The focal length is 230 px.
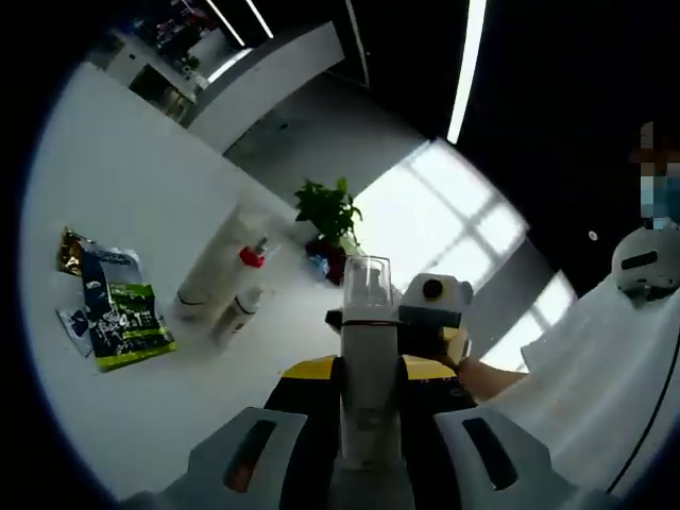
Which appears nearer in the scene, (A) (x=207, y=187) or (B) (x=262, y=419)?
(B) (x=262, y=419)

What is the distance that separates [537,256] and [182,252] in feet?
9.823

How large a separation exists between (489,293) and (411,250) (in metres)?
0.990

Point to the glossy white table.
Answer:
(128, 213)

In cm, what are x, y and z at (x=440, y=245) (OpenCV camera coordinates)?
(84.0, -17.2, 230.5)

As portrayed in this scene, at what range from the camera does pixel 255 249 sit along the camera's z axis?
0.262 metres

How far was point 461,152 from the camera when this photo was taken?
2.387 metres

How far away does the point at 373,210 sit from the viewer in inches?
97.39

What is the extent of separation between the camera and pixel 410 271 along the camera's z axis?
233.3cm

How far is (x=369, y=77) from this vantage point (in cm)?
241.3

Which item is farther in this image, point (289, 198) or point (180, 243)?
point (289, 198)

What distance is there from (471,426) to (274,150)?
10.961 feet

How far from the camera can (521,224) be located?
7.117 feet

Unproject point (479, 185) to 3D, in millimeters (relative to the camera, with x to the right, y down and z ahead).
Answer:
(1401, -911, 2308)

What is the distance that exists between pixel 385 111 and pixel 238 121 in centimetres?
194.2

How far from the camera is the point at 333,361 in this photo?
99 millimetres

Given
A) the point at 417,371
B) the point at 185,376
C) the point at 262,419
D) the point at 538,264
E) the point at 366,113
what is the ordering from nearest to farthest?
the point at 262,419 < the point at 417,371 < the point at 185,376 < the point at 538,264 < the point at 366,113

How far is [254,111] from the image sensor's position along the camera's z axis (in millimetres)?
2082
